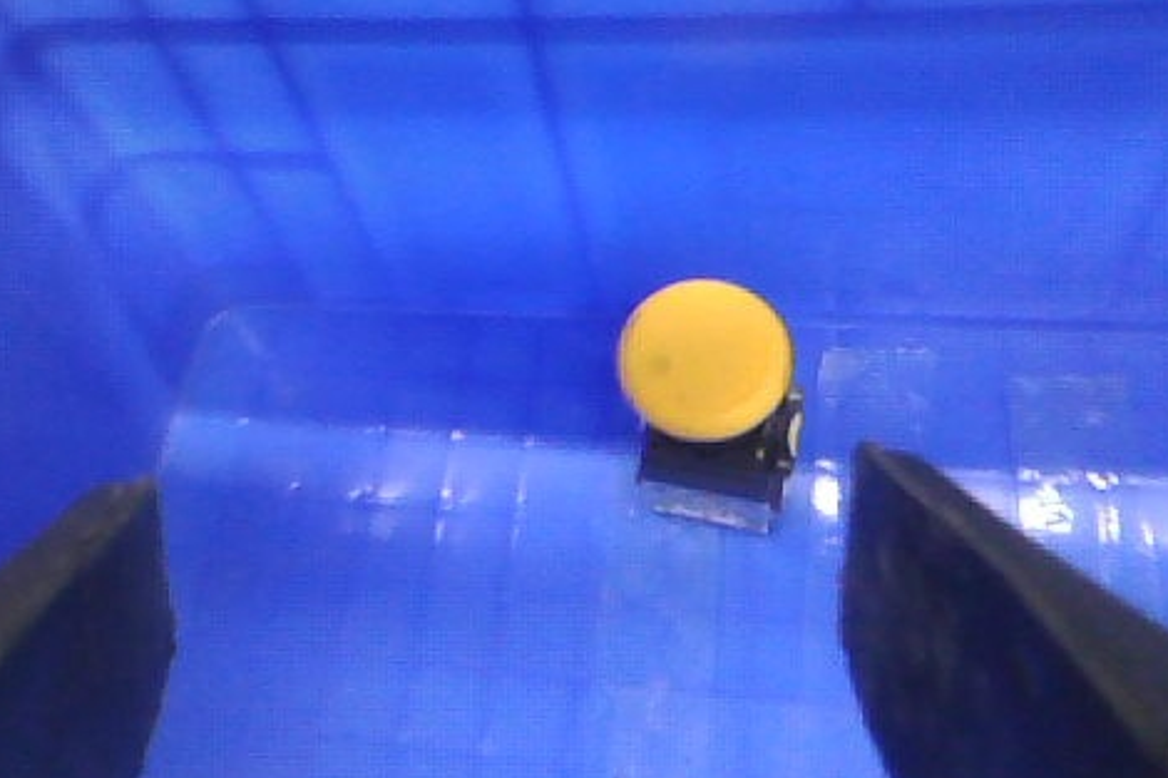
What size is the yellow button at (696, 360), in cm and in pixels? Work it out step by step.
Actual size: about 3.7 cm
Edge pixels: (620, 360), (793, 360)
Apparent size = 793 - 620 = 173 px
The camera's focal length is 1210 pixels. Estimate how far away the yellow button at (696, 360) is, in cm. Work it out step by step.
Distance from the camera = focal length * actual size / apparent size = 1210 * 3.7 / 173 = 25.9 cm
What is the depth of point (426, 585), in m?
0.323
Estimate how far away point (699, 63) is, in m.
0.262
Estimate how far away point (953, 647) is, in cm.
9.3
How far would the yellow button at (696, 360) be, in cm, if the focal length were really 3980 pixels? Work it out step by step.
Distance from the camera = focal length * actual size / apparent size = 3980 * 3.7 / 173 = 85.1 cm
